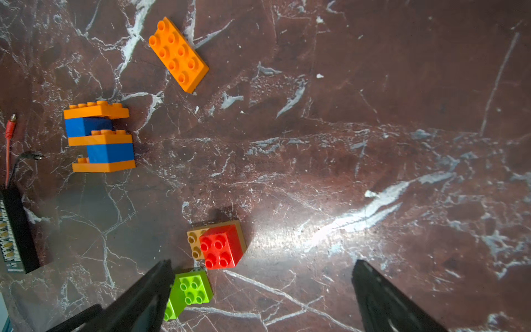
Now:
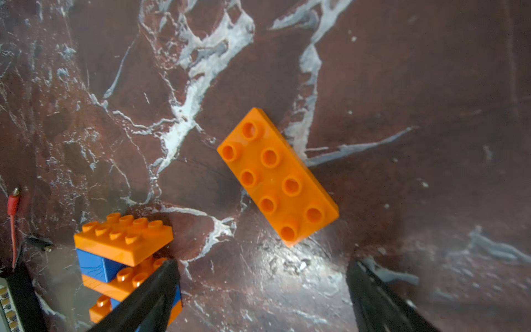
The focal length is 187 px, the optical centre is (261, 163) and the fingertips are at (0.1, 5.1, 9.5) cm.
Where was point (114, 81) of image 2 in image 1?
[92, 18]
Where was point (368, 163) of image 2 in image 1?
[219, 41]
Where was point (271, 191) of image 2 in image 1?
[172, 57]
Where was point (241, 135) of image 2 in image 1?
[158, 29]
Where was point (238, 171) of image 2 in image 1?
[157, 50]
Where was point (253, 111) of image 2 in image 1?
[164, 18]
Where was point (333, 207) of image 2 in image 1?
[201, 61]
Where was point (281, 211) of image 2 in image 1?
[177, 67]
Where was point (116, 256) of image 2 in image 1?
[90, 112]
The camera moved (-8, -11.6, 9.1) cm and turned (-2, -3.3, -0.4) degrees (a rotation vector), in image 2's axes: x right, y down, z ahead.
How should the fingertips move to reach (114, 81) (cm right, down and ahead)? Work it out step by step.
Match in image 1: (92, 18)
Lens distortion: small, but non-square pixels can throw off triangulation
Depth ≈ 14.0 cm
Right of the camera ≈ -11.0 cm
Down from the camera ≈ -5.7 cm
Offset = (right, down, depth) - fingertips = (-11.0, -5.7, 14.0) - (0.1, 5.1, 9.5) = (-11.1, -10.8, 4.5) cm
Would the fingertips close on that exact spot? no
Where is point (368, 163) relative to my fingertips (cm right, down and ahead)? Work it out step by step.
Match in image 1: (219, 41)
Lens distortion: small
With the camera's turn undone = (219, 41) rotated by (2, 3.3, 0.4) degrees = (230, 33)
Disparity in x = 230 - 368 = -138 px
Pixels from centre = 230 - 261 = -31 px
Depth = (focal length × move right - pixels from centre × move ahead) / disparity = (187 × (-8) - (-31) × 9.1) / (-138) = (-1496 - (-282.1)) / (-138) = -1213.9 / (-138) = 8.8 cm
Right of the camera = (x - centre x) × depth / focal length = (368 - 261) × 8.8 / 187 = 5.0 cm
Down from the camera = (y - centre y) × depth / focal length = (163 - 163) × 8.8 / 187 = 0.0 cm
Offset = (right, down, depth) - fingertips = (5.0, 0.0, 8.8) - (0.1, 5.1, 9.5) = (4.9, -5.1, -0.7) cm
Would the fingertips close on that exact spot? no
